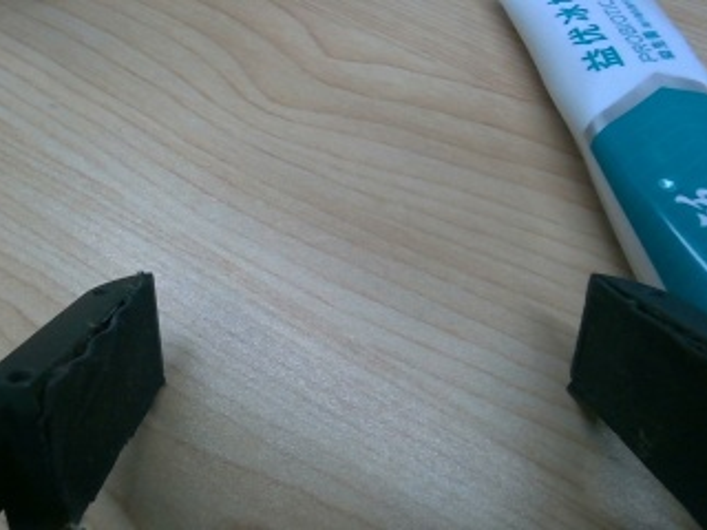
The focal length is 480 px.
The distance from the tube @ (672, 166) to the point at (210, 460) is 11.1 cm.
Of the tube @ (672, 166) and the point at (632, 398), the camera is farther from the tube @ (672, 166).
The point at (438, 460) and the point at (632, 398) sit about 3.6 cm from each other.
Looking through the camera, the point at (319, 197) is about 12.0 cm away.
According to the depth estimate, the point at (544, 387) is 10.1 cm from the camera.
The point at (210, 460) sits 9.1 cm from the camera.
